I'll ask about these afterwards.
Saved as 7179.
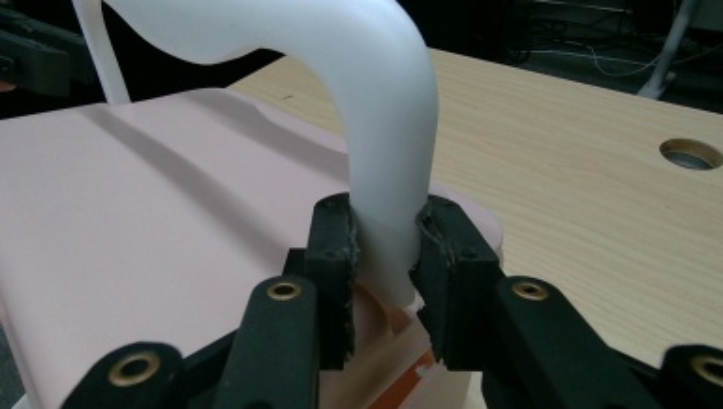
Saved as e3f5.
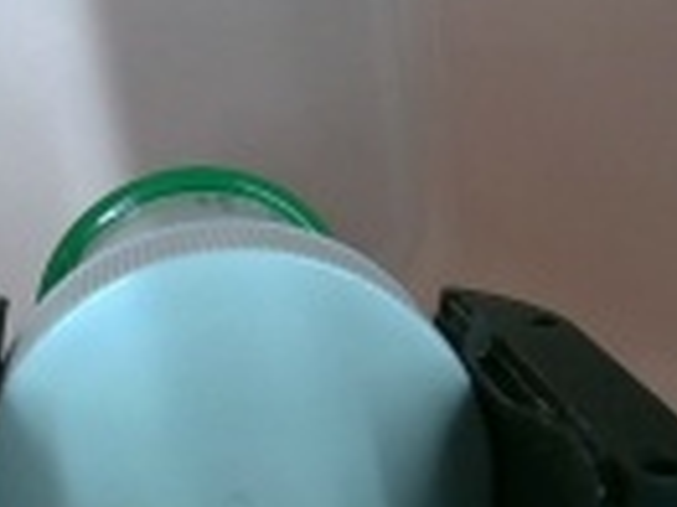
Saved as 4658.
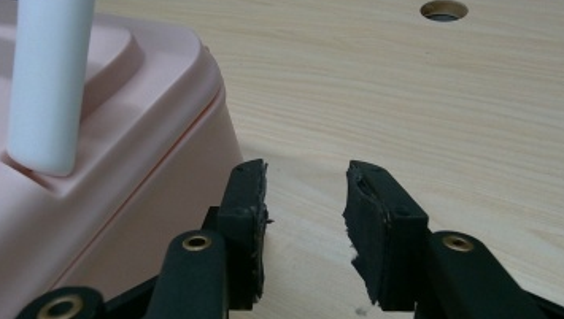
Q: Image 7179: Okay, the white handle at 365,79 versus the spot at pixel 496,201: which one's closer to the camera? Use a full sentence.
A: Comparing the white handle at 365,79 with the spot at pixel 496,201, the nearer to the camera is the white handle at 365,79.
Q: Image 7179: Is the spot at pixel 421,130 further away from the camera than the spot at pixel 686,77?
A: No.
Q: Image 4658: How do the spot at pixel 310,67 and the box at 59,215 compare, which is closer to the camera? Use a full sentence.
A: Out of the spot at pixel 310,67 and the box at 59,215, closest to the camera is the box at 59,215.
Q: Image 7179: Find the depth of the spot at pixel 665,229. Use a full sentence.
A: The spot at pixel 665,229 lies at roughly 334mm from the camera.
